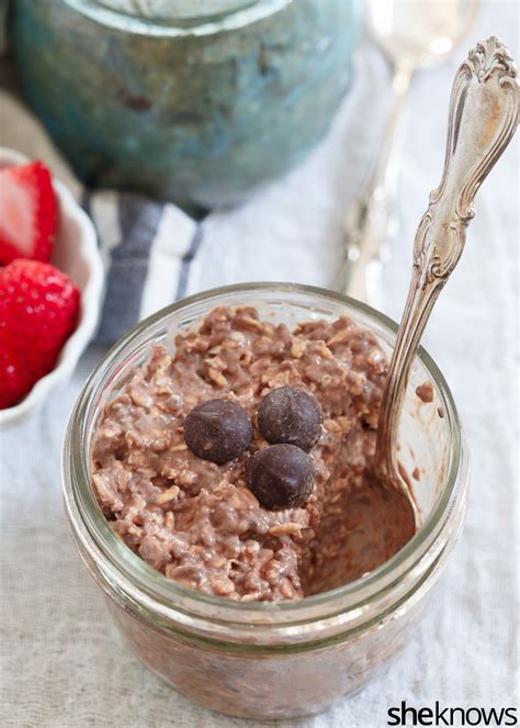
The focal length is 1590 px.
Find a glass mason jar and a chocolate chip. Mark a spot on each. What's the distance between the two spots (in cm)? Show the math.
Glass mason jar: at (294, 629), depth ≈ 35.3 cm
Chocolate chip: at (217, 430), depth ≈ 37.1 cm
Offset in the image plane ≈ 4.7 cm
Depth offset = 37.1 - 35.3 = 1.8 cm
Total distance = sqrt(offset in the image plane^2 + depth offset^2) = sqrt(4.7^2 + 1.8^2) = 5.0 cm
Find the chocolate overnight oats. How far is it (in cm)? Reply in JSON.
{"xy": [239, 460], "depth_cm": 37.9}
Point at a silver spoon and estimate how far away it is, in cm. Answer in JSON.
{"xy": [448, 216], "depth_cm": 36.2}
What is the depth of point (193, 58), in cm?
45.7
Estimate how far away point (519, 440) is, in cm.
46.6
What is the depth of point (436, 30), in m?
0.55
